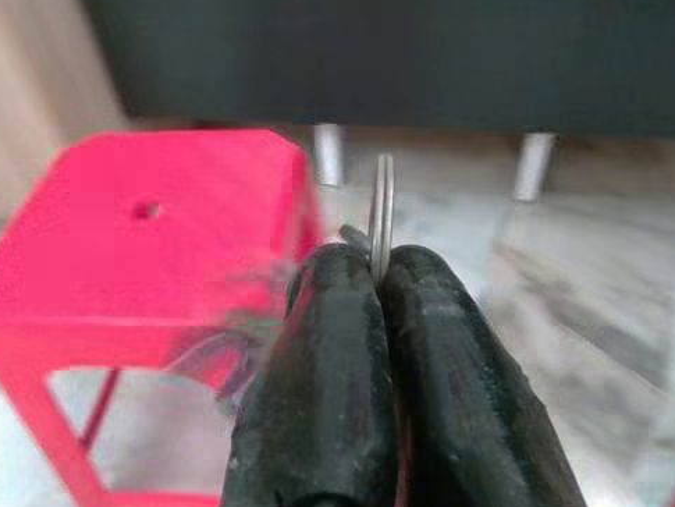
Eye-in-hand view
Q: Please tell me the depth of the point at (582, 408) as seen from the camera.
A: Looking through the camera, the point at (582, 408) is about 84.8 centimetres away.
Q: Please tell me the depth of the red stool at (142, 245) as seen from the camera.
A: Looking through the camera, the red stool at (142, 245) is about 51.3 centimetres away.
Q: Please tell me the depth of the point at (213, 230) as seen from the camera.
A: Looking through the camera, the point at (213, 230) is about 52.2 centimetres away.
Q: Please tell me the depth of the point at (329, 295) as seen from the camera.
A: Looking through the camera, the point at (329, 295) is about 6.9 centimetres away.
